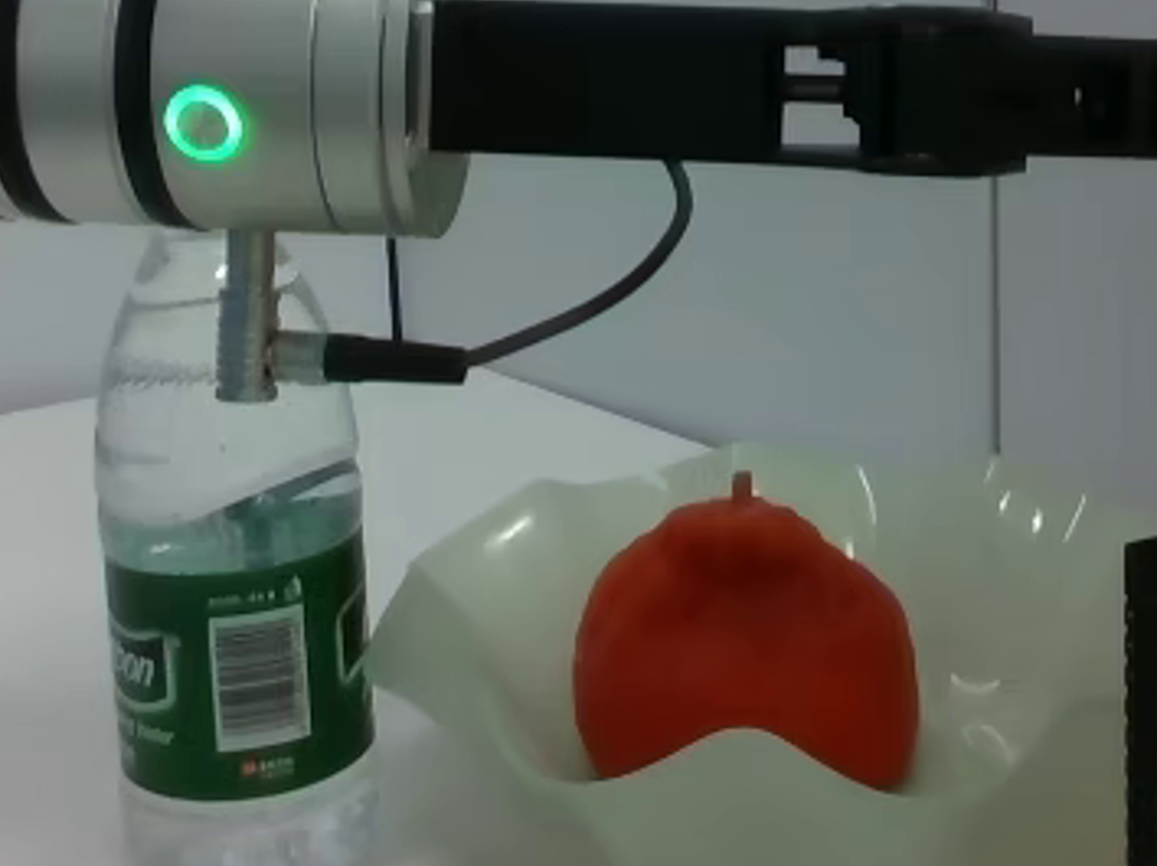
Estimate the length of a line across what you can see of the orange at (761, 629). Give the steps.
Real span ~ 8.2 cm
Opposite edges: (578, 621), (908, 636)
Span in the image = sqrt((908 - 578)**2 + (636 - 621)**2) = 330 px
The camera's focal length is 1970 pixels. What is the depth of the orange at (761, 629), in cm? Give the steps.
Distance = focal length * real span / span in the image = 1970 * 8.2 / 330 = 49.0 cm
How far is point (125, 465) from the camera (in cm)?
43.9
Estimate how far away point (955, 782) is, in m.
0.499
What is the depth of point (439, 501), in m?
0.743
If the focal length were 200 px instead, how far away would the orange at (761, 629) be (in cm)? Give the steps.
Distance = focal length * real span / span in the image = 200 * 8.2 / 330 = 5.0 cm
